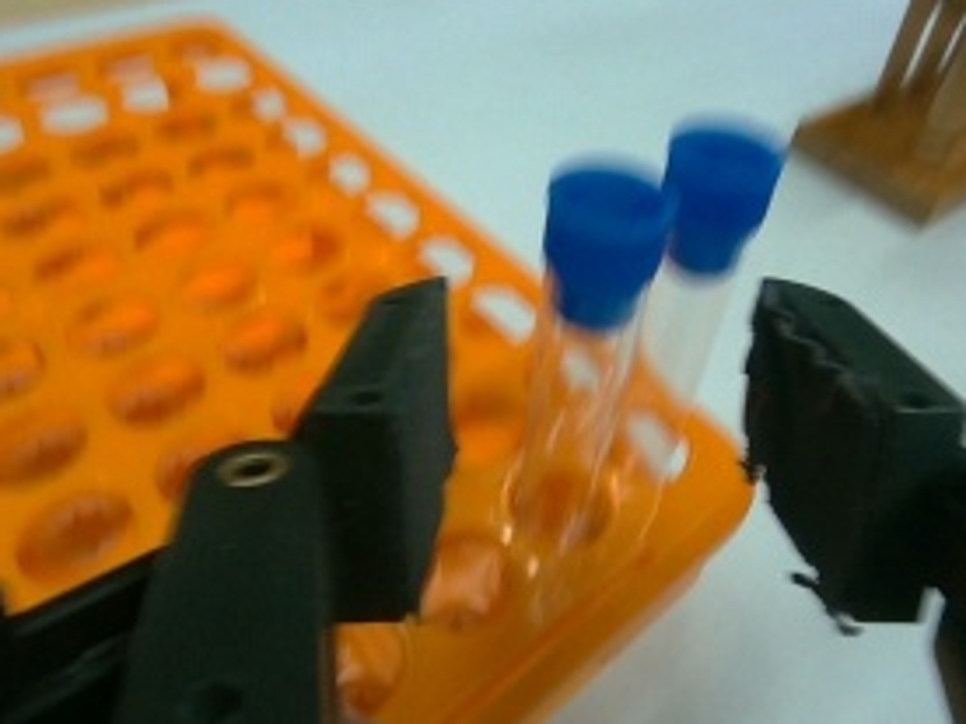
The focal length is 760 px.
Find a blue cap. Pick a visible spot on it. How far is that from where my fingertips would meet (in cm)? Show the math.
Where the fingertips would meet: at (597, 366), depth ~ 11.4 cm
Blue cap: at (610, 211), depth ~ 9.4 cm
Forward = object depth - fingertip depth = 9.4 - 11.4 = -2.0 cm
Right of the fingertips ~ 0.0 cm
Down from the fingertips ~ -2.0 cm
Straight-line distance = sqrt(forward**2 + right**2 + down**2) = sqrt((-2.0)**2 + 0.0**2 + (-2.0)**2) = 2.8 cm
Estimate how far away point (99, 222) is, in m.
0.18
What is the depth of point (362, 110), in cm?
32.5
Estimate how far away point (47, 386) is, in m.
0.15
